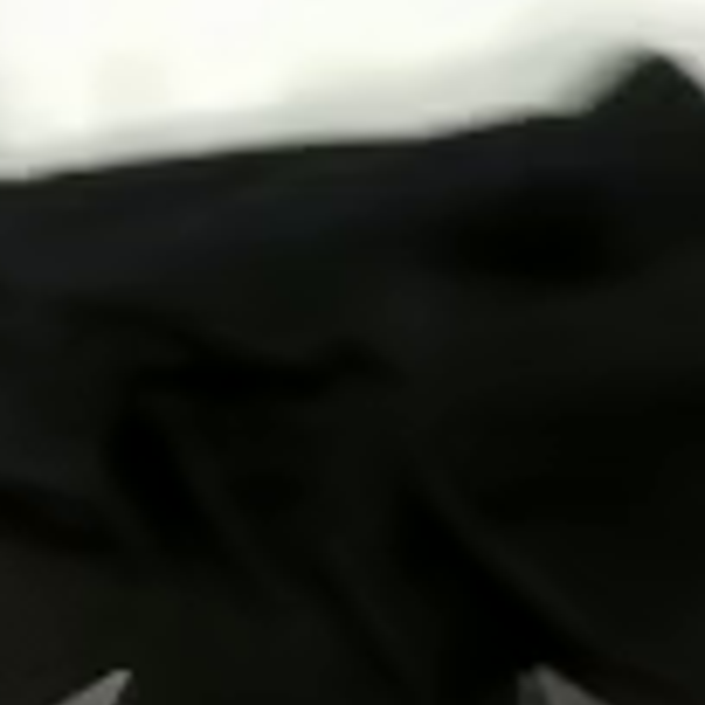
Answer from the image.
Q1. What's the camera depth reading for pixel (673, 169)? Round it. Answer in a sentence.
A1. Pixel (673, 169) is at a depth of 36cm.

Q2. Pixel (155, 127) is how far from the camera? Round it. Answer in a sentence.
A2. The depth of pixel (155, 127) is 48cm.

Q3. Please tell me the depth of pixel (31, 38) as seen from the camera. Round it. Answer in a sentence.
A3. Along the camera's viewing axis, pixel (31, 38) is 51cm out.

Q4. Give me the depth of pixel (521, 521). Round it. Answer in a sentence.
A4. Looking through the camera, pixel (521, 521) is about 36cm away.

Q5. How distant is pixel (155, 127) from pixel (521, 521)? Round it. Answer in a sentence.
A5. Measured in 3D, the distance from pixel (521, 521) to pixel (155, 127) is 19cm.

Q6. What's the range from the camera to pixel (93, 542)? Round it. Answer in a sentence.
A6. Pixel (93, 542) appears at a camera distance of 40cm.

